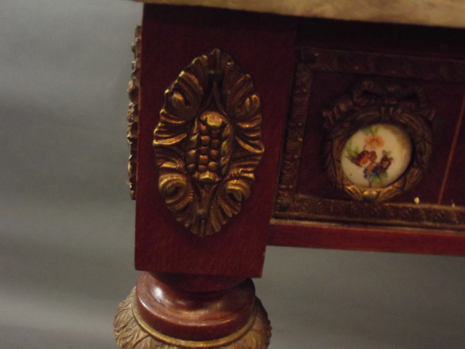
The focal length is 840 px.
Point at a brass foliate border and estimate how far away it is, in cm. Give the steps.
Position in the image: (207, 142)
Opposite edges: (199, 236), (217, 49)
Size in pixels = √((217 - 199)² + (236 - 49)²) = 188 px
Actual size ≈ 8.1 cm
Depth = focal length × actual size / size in pixels = 840 × 8.1 / 188 = 36.2 cm
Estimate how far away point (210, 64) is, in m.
0.348
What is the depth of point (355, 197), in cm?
39.1
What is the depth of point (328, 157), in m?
0.381
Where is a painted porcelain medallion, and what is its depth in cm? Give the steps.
Position in the image: (376, 155)
Opposite edges: (344, 174), (409, 136)
Size in pixels = √((409 - 344)² + (174 - 136)²) = 75 px
Actual size ≈ 3.4 cm
Depth = focal length × actual size / size in pixels = 840 × 3.4 / 75 = 38.1 cm
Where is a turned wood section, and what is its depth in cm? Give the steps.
Position in the image: (194, 309)
Opposite edges: (137, 305), (251, 313)
Size in pixels = √((251 - 137)² + (313 - 305)²) = 114 px
Actual size ≈ 5.8 cm
Depth = focal length × actual size / size in pixels = 840 × 5.8 / 114 = 42.7 cm
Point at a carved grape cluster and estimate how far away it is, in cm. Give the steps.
Position in the image: (209, 148)
Opposite edges: (204, 182), (213, 111)
Size in pixels = √((213 - 204)² + (182 - 111)²) = 72 px
Actual size ≈ 3.1 cm
Depth = focal length × actual size / size in pixels = 840 × 3.1 / 72 = 36.2 cm
